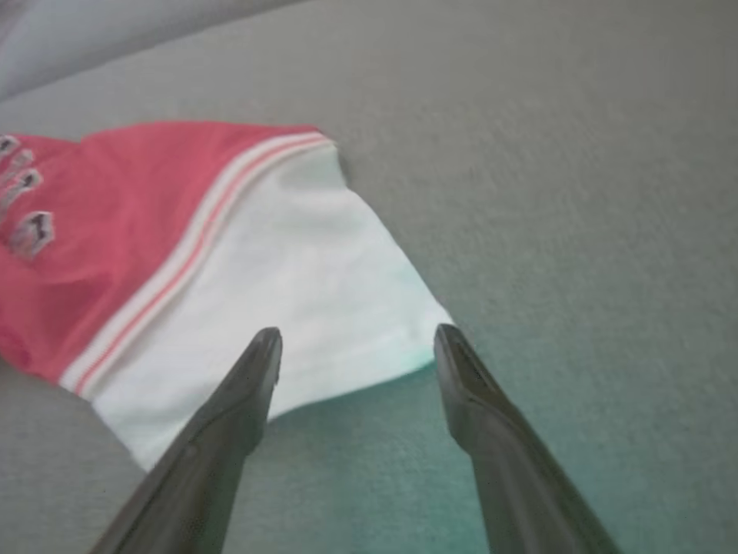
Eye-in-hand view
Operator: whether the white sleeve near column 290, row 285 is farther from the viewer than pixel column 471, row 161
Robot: No.
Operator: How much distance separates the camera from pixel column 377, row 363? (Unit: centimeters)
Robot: About 14.3 cm.
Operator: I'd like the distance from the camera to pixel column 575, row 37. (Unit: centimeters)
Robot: About 24.3 cm.
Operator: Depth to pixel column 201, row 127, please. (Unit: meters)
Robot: About 0.198 m.
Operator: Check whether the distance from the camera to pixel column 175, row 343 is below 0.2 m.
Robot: Yes.
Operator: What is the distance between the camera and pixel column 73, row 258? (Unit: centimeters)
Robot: About 17.6 cm.
